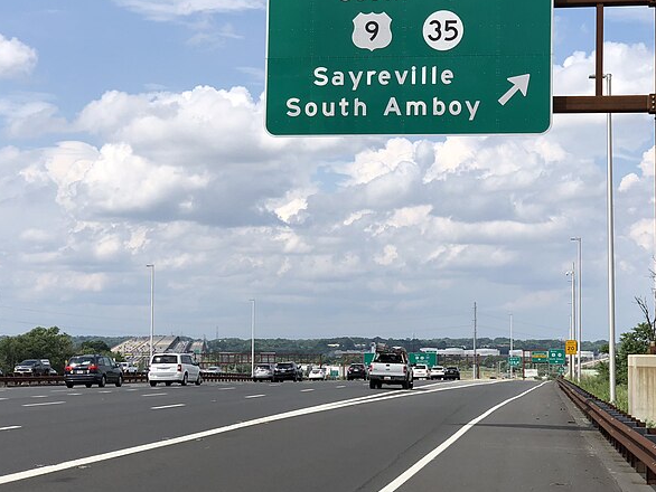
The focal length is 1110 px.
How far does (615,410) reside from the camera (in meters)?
23.3

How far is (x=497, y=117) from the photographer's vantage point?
74.8 feet

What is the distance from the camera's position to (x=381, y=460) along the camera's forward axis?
17.9 metres

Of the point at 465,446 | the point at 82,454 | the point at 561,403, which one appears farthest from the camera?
the point at 561,403

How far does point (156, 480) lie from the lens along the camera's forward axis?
14.4 m

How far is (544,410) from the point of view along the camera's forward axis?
3724cm

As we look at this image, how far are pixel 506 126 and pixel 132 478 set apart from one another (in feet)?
38.3

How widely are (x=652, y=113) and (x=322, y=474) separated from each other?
38.9 feet

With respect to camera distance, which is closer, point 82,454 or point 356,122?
point 82,454

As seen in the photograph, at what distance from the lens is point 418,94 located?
22983 mm

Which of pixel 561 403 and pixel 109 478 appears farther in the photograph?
pixel 561 403

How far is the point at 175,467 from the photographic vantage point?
1590 cm

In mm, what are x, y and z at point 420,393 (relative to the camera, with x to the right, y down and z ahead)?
(4435, 7069, 53293)

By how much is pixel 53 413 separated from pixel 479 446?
11989 millimetres

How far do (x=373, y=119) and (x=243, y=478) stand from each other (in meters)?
10.3

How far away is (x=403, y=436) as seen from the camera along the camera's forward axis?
914 inches

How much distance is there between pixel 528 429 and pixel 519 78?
8625 millimetres

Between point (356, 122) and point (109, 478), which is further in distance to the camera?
point (356, 122)

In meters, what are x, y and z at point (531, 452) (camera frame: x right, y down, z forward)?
(3.68, 3.74, 20.01)

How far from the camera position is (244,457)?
57.7 feet

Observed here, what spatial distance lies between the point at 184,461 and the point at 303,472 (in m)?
2.15

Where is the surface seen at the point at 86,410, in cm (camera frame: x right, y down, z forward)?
(-629, 431, 2930)

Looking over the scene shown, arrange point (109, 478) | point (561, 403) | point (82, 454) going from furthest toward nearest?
1. point (561, 403)
2. point (82, 454)
3. point (109, 478)
